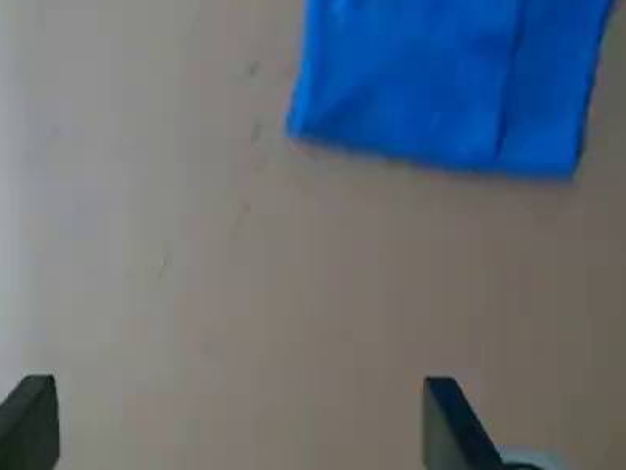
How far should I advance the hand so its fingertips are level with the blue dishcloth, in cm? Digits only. 20.2
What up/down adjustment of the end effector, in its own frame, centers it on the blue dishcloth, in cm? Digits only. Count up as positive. 11.4
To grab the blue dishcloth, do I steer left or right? right
